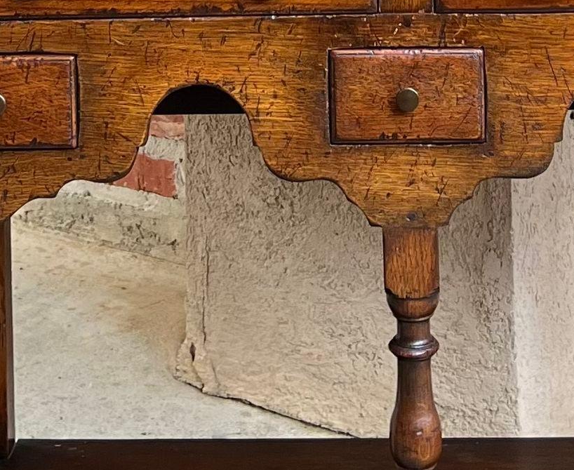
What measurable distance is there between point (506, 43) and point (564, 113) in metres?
0.10

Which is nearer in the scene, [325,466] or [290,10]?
[290,10]

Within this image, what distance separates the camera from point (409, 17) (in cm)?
192

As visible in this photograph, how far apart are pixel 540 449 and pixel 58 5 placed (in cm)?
96

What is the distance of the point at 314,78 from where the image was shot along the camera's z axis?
6.39 ft

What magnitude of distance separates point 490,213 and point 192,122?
1.88 ft

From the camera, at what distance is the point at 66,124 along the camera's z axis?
197cm

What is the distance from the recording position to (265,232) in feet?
9.69

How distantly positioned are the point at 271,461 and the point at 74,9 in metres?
0.79

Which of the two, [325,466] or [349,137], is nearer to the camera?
[349,137]

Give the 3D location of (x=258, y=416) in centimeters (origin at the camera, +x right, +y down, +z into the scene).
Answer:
(-5, 30, 306)

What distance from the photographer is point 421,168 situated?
1.96m

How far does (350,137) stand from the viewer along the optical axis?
1953mm

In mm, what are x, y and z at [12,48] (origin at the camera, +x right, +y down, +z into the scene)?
(-289, -196, 1966)

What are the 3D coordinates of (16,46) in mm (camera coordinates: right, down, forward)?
(-285, -199, 1966)

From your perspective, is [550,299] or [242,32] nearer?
[242,32]

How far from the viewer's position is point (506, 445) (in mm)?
2507

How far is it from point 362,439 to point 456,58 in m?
0.80

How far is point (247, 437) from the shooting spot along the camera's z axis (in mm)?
2910

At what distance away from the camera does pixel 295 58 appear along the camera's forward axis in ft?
6.38

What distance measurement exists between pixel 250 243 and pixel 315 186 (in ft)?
0.56
